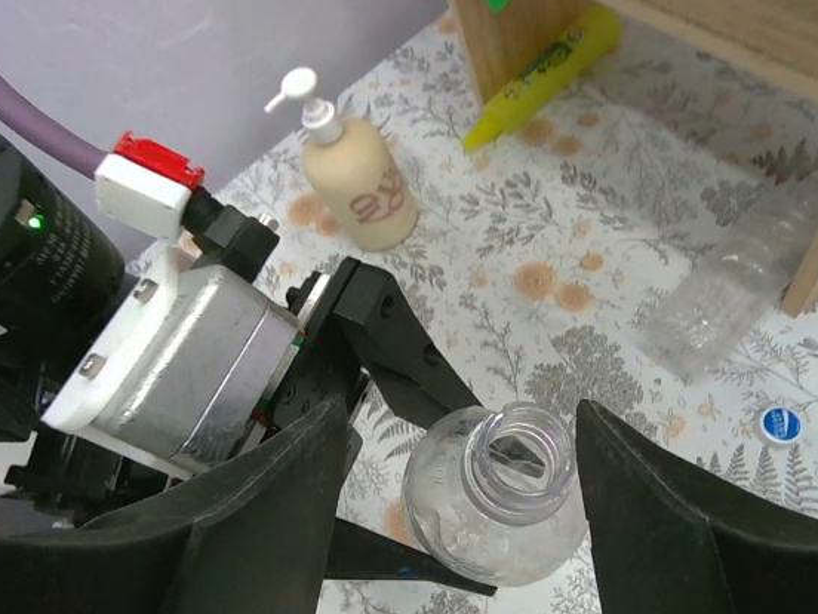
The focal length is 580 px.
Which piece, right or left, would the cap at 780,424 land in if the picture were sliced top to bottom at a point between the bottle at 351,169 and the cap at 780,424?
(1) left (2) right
(2) right
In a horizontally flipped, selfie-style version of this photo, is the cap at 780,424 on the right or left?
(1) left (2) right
(1) left
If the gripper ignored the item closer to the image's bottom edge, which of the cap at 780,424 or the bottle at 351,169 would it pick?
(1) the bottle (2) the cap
(1) the bottle
